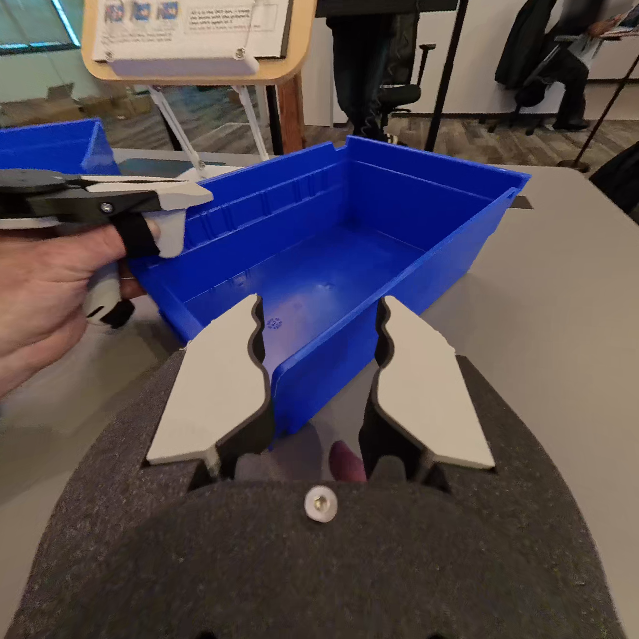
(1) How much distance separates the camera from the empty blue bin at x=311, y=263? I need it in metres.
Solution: 0.326 m or so.
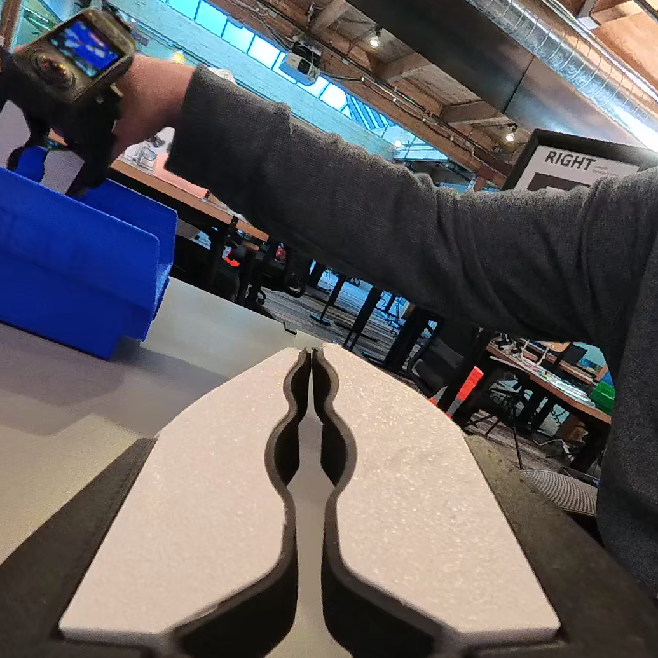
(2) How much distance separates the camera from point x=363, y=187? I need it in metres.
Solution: 0.510 m or so.
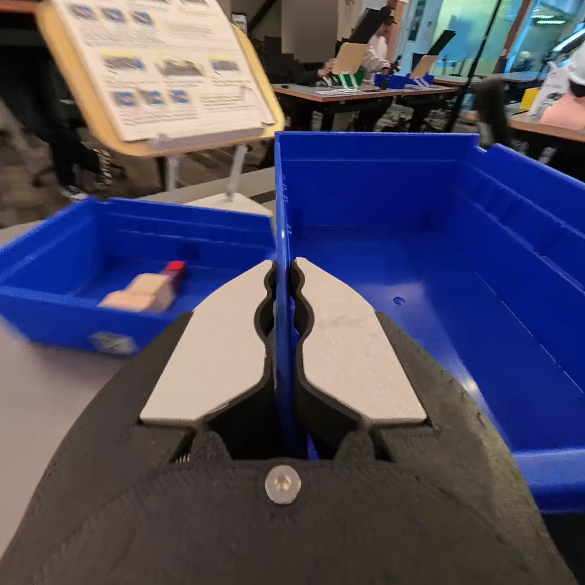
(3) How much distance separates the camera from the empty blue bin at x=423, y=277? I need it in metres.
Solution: 0.277 m or so.
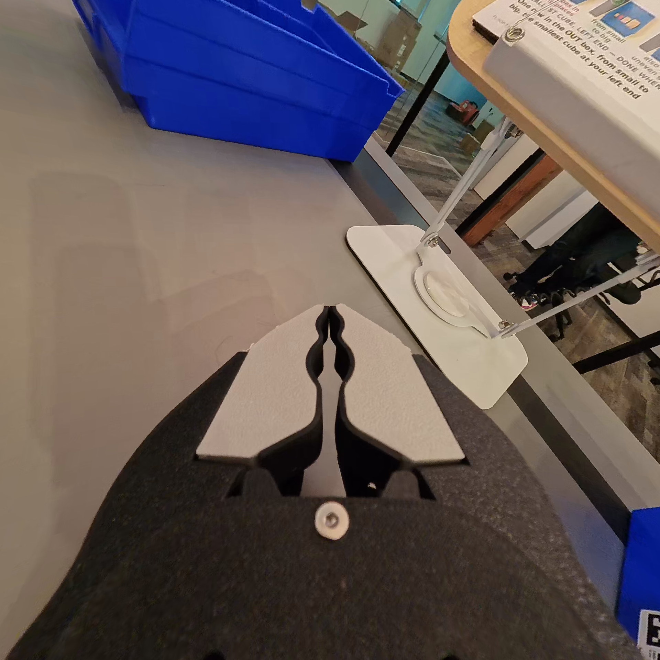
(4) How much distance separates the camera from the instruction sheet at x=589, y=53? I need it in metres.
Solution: 0.182 m or so.
